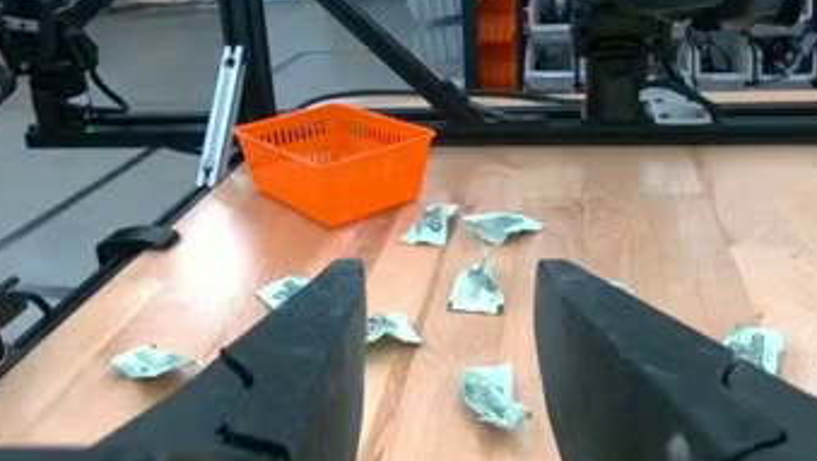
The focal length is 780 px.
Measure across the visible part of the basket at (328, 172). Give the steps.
Real size ~ 15.6 cm
Edges: (256, 184), (429, 140)
Apparent size = sqrt((429 - 256)**2 + (184 - 140)**2) = 179 px
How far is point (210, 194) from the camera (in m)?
0.701
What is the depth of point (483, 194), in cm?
64.5
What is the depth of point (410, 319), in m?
0.467
